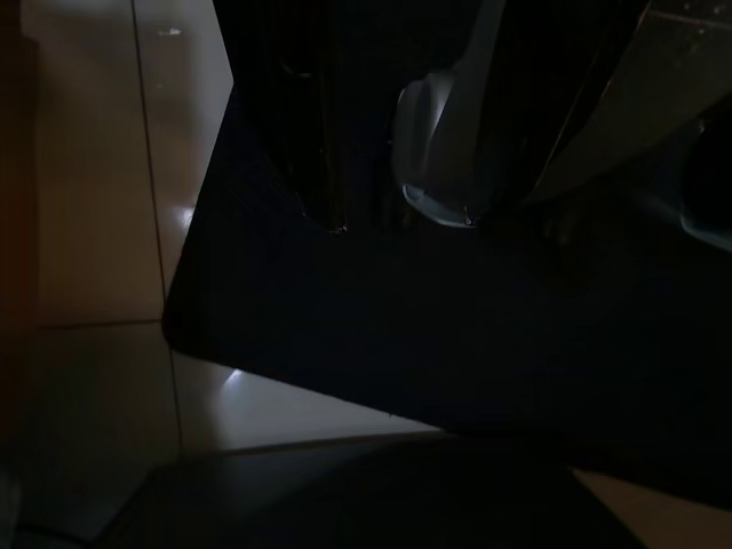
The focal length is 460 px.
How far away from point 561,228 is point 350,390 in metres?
0.385

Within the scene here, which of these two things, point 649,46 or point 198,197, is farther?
point 198,197

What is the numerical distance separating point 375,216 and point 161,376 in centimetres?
38.1

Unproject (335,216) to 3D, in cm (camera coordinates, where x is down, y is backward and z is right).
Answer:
(-1.5, -10.3, -0.7)

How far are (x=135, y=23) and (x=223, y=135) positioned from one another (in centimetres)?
18.4

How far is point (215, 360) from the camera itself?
2.177 ft

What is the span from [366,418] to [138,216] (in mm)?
431

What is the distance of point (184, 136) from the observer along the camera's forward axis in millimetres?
625

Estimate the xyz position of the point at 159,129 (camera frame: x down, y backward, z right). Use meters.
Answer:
(-0.211, -0.618, -0.278)

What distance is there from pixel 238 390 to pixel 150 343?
0.462 feet

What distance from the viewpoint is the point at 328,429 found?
693 millimetres

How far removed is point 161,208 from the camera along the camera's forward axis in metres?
0.631

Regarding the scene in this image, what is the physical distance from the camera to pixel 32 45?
22.50 inches

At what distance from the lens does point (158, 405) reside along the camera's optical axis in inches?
26.09

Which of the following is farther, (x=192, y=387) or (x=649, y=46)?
(x=192, y=387)

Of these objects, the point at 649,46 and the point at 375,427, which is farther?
the point at 375,427

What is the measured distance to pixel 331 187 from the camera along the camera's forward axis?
9.1cm

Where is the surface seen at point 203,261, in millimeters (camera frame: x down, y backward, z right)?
(-35, -658, -232)

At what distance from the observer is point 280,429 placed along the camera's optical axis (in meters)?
0.691

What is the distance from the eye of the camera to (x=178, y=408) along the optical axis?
666 mm

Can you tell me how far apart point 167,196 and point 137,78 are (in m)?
0.159
